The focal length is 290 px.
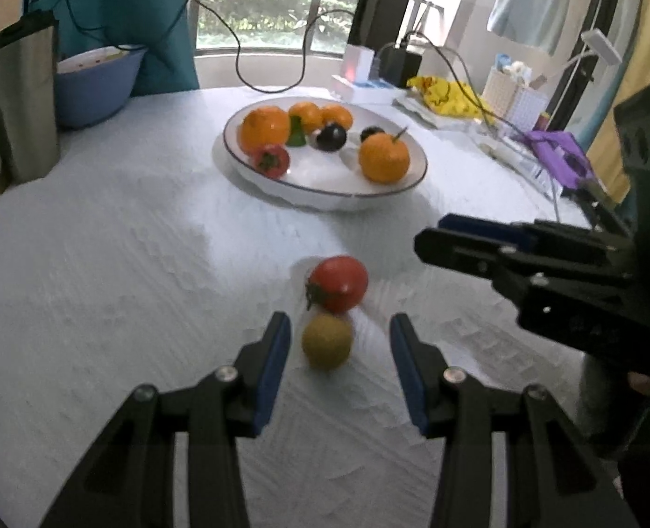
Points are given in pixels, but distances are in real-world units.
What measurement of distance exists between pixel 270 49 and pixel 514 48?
60.88 inches

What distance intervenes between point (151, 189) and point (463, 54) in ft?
7.621

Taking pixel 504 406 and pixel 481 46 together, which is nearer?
pixel 504 406

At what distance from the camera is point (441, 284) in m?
0.182

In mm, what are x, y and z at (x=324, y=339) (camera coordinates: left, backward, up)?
(0, -125, -34)

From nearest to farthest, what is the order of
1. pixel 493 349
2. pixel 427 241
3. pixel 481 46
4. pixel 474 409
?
pixel 474 409
pixel 427 241
pixel 493 349
pixel 481 46

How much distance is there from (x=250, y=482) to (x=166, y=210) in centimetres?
17.4

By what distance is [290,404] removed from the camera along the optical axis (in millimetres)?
121

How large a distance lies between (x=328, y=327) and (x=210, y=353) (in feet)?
0.195

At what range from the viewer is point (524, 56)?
99.7cm

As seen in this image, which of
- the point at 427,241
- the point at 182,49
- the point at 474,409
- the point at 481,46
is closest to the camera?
the point at 474,409

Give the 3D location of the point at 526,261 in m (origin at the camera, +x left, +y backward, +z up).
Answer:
(-0.078, -0.090, 0.000)

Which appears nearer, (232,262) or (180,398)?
(180,398)

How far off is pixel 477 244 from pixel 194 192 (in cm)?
18.9

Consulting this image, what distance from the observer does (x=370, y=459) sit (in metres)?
0.109

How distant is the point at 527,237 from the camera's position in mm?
130

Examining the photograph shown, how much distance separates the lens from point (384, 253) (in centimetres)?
19.0

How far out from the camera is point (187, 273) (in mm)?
152

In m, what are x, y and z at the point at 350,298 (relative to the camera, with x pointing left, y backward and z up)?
(-0.013, -0.142, -0.017)

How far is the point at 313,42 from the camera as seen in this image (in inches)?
59.96

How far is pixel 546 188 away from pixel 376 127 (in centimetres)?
26.5

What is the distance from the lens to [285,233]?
0.607ft

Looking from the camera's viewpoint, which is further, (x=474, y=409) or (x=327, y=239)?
(x=327, y=239)
